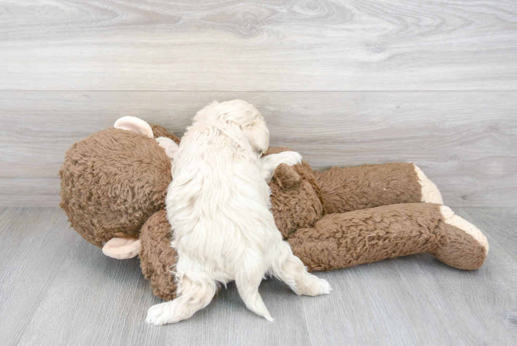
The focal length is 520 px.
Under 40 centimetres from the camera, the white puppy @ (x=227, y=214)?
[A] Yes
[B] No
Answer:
[B] No
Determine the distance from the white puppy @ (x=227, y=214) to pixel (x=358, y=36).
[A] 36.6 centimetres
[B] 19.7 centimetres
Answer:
[A] 36.6 centimetres
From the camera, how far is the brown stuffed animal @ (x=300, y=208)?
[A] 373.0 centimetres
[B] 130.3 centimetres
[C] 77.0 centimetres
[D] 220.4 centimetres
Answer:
[C] 77.0 centimetres
